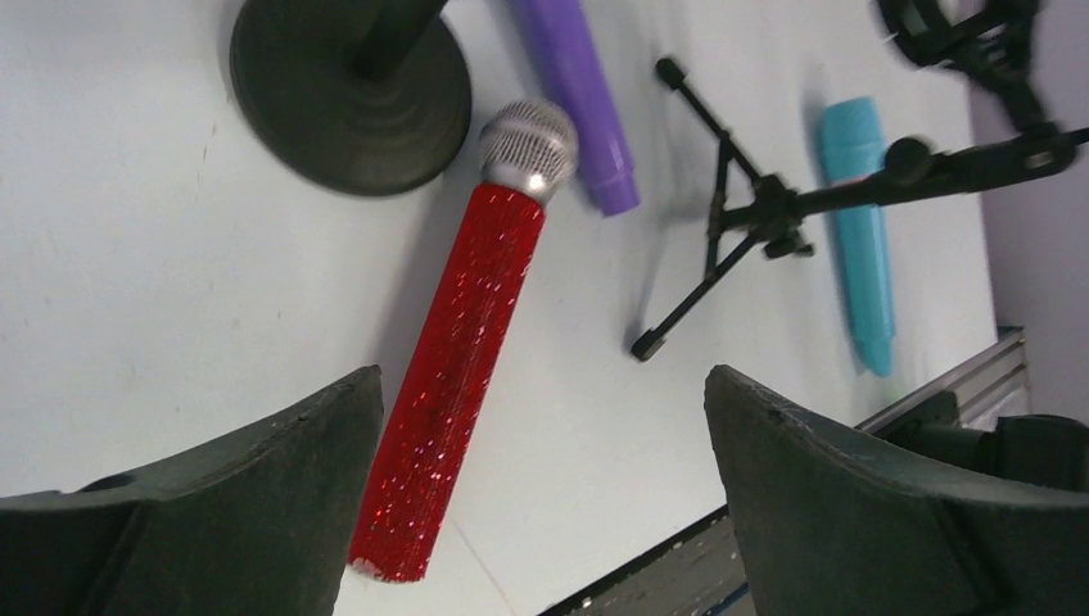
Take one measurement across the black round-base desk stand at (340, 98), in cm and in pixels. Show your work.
True size ≈ 10.4 cm
Edges: (238, 98), (470, 98)
Size in pixels = 470 − 238 = 232 px
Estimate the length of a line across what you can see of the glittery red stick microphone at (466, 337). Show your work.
True size ≈ 22.9 cm
Edges: (387, 580), (544, 103)
Size in pixels = √((544 − 387)² + (580 − 103)²) = 502 px
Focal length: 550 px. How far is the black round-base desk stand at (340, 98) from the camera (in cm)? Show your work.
Distance from the camera = focal length × true size / size in pixels = 550 × 10.4 / 232 = 24.7 cm
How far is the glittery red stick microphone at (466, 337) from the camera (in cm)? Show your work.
Distance from the camera = focal length × true size / size in pixels = 550 × 22.9 / 502 = 25.1 cm
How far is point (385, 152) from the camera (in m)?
0.26
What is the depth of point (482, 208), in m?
0.26
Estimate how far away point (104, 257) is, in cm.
21.2
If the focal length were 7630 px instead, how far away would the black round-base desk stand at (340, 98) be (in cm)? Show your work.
Distance from the camera = focal length × true size / size in pixels = 7630 × 10.4 / 232 = 342.0 cm
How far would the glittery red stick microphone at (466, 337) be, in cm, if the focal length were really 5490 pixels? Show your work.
Distance from the camera = focal length × true size / size in pixels = 5490 × 22.9 / 502 = 250.4 cm
